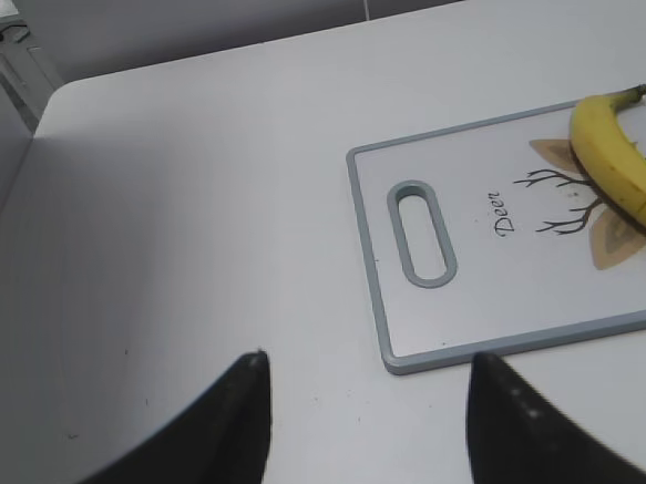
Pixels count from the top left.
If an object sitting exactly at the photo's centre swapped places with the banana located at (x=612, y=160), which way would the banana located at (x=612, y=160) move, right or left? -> left
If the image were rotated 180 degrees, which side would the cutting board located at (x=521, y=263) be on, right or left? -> left
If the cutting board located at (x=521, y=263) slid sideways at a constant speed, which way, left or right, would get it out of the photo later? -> left
